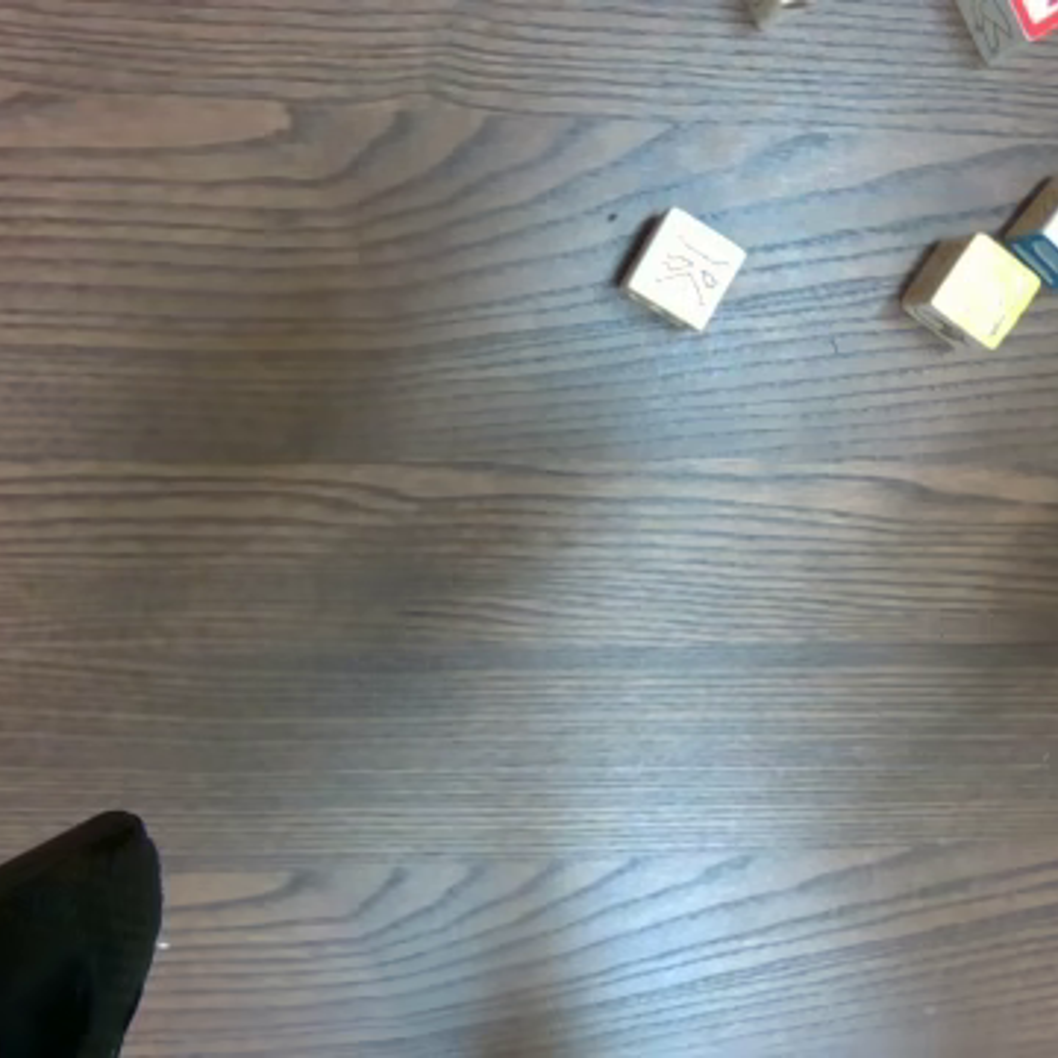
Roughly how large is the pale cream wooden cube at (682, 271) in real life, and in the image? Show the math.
Actual size ≈ 3.2 cm
Edge pixels: (659, 313), (709, 226)
Size in the image = √((709 − 659)² + (313 − 226)²) = 100 px
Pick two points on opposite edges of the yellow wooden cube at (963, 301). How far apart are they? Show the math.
Actual size ≈ 3.4 cm
Edge pixels: (941, 334), (1002, 248)
Size in the image = √((1002 − 941)² + (334 − 248)²) = 105 px
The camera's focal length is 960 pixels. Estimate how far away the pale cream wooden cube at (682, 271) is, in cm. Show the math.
Distance = focal length × actual size ÷ size in the image = 960 × 3.2 ÷ 100 = 30.7 cm
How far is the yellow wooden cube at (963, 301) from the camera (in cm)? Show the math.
Distance = focal length × actual size ÷ size in the image = 960 × 3.4 ÷ 105 = 31.1 cm
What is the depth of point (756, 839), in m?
0.395
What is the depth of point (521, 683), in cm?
36.8
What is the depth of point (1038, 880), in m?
0.417
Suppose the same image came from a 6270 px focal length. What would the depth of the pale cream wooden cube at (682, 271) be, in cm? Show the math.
Distance = focal length × actual size ÷ size in the image = 6270 × 3.2 ÷ 100 = 200.6 cm
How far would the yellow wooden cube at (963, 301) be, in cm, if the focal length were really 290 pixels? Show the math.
Distance = focal length × actual size ÷ size in the image = 290 × 3.4 ÷ 105 = 9.4 cm
